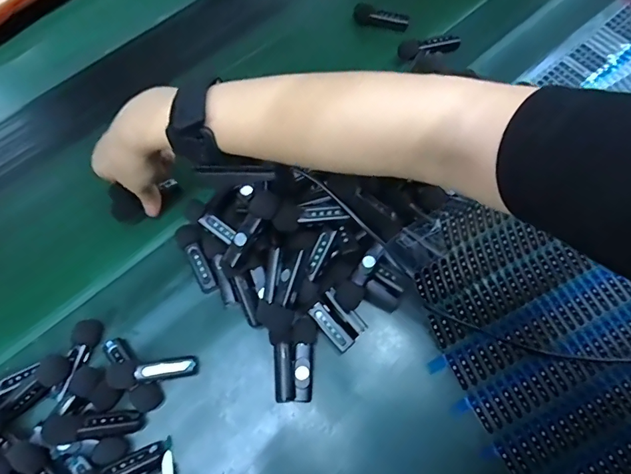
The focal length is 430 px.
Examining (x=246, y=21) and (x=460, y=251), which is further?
(x=246, y=21)

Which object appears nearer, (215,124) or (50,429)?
(215,124)

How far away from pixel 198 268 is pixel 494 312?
0.257m

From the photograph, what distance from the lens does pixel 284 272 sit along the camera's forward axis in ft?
1.101

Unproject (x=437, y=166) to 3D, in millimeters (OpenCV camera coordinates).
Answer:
(66, -38, 234)

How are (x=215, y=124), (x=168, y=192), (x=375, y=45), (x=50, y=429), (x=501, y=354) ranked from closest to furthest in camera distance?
(x=215, y=124), (x=50, y=429), (x=501, y=354), (x=168, y=192), (x=375, y=45)

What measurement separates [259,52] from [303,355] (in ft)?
2.841

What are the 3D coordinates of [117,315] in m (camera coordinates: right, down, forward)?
(-0.172, 0.068, 0.376)

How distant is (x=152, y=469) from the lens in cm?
32.3

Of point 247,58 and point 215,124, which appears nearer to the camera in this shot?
point 215,124

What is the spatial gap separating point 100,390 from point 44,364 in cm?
4.6

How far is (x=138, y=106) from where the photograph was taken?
0.315 metres

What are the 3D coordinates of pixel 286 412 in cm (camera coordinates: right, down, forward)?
(-2.3, 14.0, 34.7)

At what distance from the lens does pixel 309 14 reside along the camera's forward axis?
0.978m

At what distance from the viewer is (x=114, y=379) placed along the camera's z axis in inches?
13.09

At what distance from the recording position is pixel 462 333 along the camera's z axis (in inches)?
14.20

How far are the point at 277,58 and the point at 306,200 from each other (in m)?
0.803

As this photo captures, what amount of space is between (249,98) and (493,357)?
0.279 metres

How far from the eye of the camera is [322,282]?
1.191 ft

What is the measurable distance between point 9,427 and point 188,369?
0.143 metres

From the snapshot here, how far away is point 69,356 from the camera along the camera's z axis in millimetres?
350

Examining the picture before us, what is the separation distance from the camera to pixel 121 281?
38.4 cm

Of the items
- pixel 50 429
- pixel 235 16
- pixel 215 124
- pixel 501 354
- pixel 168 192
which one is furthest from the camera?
pixel 235 16
